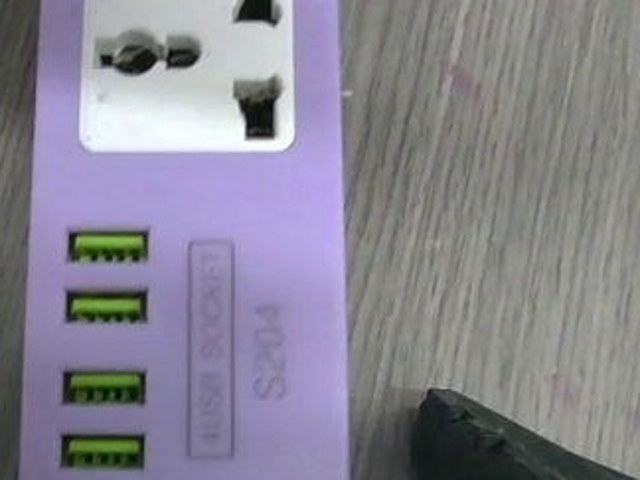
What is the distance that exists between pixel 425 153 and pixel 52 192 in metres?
0.074

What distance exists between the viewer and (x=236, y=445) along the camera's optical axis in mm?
123

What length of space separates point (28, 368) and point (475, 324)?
3.24 inches

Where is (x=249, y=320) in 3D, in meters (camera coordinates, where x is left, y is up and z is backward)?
(0.011, -0.012, -0.128)

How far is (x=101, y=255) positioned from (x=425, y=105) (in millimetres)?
75

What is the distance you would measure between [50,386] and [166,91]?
0.050 meters

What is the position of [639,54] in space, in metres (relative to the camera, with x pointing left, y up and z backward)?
(-0.061, 0.036, -0.181)

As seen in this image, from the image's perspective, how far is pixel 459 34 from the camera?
178 millimetres

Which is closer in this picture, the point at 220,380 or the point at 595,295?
the point at 220,380

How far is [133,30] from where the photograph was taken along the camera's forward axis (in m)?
0.138

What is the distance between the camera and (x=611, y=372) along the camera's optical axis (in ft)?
0.537

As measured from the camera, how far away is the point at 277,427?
124 mm

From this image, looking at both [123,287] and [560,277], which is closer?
[123,287]

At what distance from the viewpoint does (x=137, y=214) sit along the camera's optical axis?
0.426 ft

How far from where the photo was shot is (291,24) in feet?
0.463

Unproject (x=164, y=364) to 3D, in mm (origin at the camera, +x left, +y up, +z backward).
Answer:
(23, -18, -124)

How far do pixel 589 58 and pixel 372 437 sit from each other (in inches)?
3.38

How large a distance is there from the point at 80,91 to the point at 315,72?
0.038 meters

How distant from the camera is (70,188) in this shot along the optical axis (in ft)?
0.426

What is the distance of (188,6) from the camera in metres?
0.140

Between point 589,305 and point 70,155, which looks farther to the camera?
point 589,305
